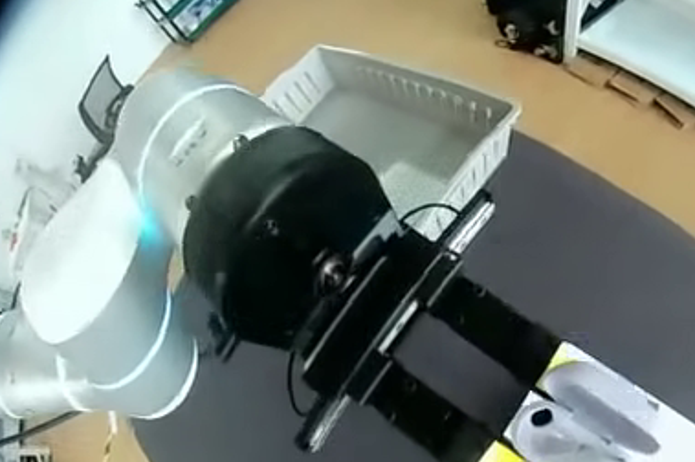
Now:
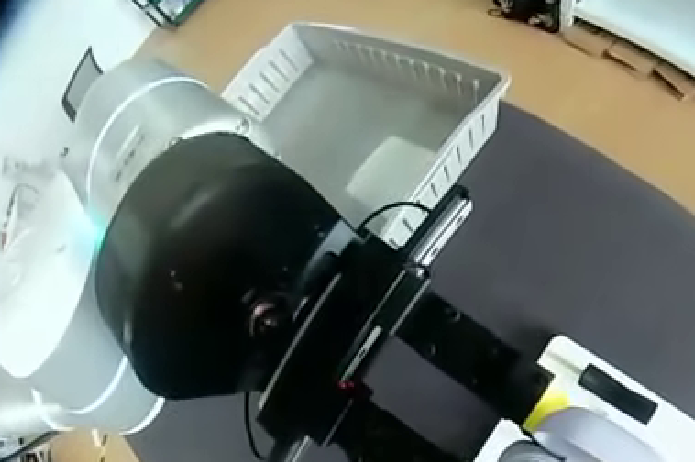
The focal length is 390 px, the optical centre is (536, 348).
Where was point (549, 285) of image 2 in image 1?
[556, 298]
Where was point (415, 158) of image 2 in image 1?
[431, 181]
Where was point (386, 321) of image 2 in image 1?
[423, 296]
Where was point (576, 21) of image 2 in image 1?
[579, 52]
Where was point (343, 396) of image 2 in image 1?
[382, 359]
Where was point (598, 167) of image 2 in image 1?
[601, 190]
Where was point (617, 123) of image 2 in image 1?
[619, 152]
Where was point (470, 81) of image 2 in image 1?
[483, 109]
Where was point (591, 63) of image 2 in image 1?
[594, 93]
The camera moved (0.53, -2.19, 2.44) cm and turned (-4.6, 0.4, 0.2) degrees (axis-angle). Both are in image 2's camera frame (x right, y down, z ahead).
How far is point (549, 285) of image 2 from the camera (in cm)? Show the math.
Match in image 1: (556, 298)
Lens distortion: small
Without the rotation = (556, 298) rotated by (4.6, -0.4, -0.2) degrees = (553, 266)
Shift in y = 266 − 285 = -19 px
Pixels from centre = 266 − 348 = -82 px
Depth = (focal length × move down − pixels from centre × move ahead) / shift = (390 × (-2.19) − (-82) × 2.44) / (-19) = (-854.1 − (-200.08)) / (-19) = -654.02 / (-19) = 34.4 cm
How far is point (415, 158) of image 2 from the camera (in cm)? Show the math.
Match in image 1: (431, 181)
Lens distortion: too large to triangulate
Depth by eye ≈ 35.2 cm
